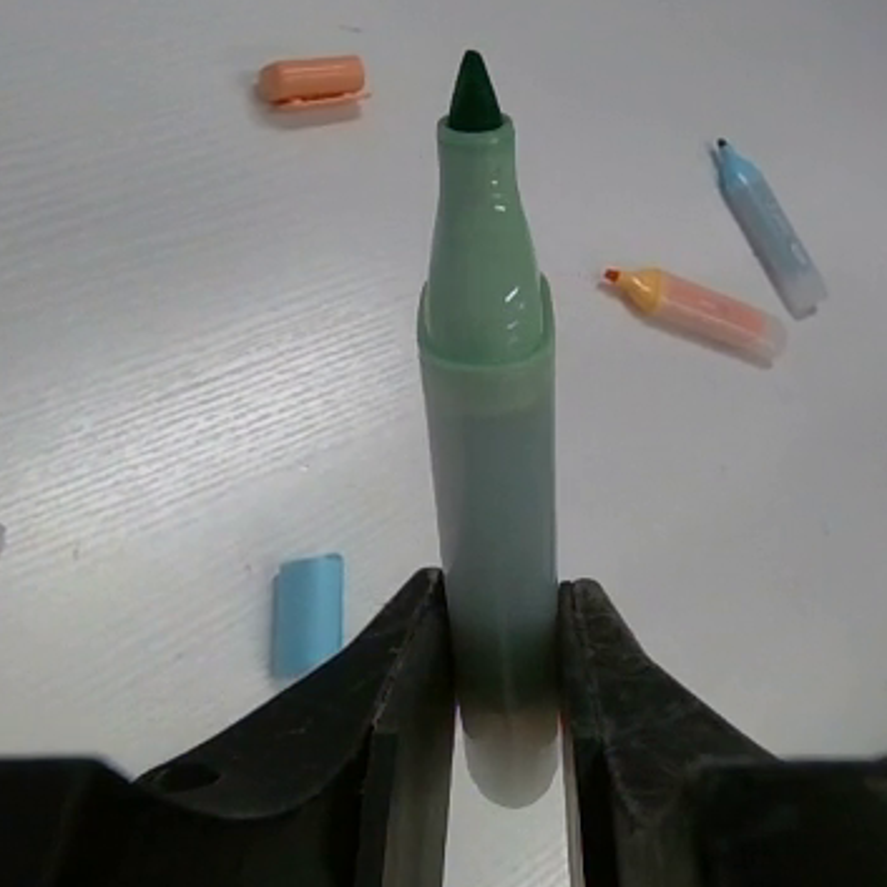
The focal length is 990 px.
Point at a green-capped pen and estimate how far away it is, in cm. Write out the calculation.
Position in the image: (486, 335)
Edge pixels: (431, 429), (554, 427)
Span in pixels = √((554 − 431)² + (429 − 427)²) = 123 px
True span ≈ 1.3 cm
Distance = focal length × true span ÷ span in pixels = 990 × 1.3 ÷ 123 = 10.5 cm
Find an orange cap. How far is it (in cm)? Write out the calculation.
Position in the image: (297, 81)
Edge pixels: (257, 88), (362, 78)
Span in pixels = √((362 − 257)² + (88 − 78)²) = 105 px
True span ≈ 4.3 cm
Distance = focal length × true span ÷ span in pixels = 990 × 4.3 ÷ 105 = 40.5 cm
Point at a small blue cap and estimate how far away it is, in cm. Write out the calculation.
Position in the image: (307, 586)
Edge pixels: (275, 618), (342, 618)
Span in pixels = 342 − 275 = 67 px
True span ≈ 2.3 cm
Distance = focal length × true span ÷ span in pixels = 990 × 2.3 ÷ 67 = 34.0 cm
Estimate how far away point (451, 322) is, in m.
0.096
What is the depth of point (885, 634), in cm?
48.2
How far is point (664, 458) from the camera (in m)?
0.449
